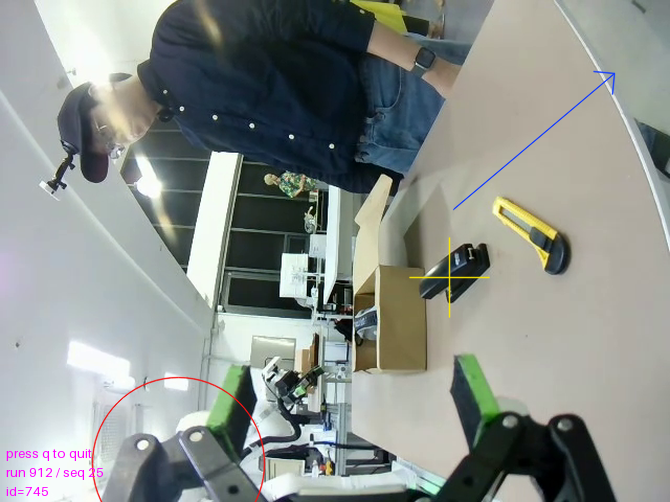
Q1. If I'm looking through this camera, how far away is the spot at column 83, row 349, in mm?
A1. 2323

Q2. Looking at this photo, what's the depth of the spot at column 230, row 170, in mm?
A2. 6537

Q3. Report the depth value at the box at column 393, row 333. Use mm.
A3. 621

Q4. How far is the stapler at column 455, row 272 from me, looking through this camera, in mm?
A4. 458

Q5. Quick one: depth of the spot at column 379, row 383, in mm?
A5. 917

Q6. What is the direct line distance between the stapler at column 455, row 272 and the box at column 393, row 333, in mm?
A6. 202

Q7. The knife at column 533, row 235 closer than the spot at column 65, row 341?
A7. yes

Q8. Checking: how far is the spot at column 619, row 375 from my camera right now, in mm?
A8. 214

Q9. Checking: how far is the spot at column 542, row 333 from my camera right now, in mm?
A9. 320

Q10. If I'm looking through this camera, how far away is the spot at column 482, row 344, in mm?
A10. 436

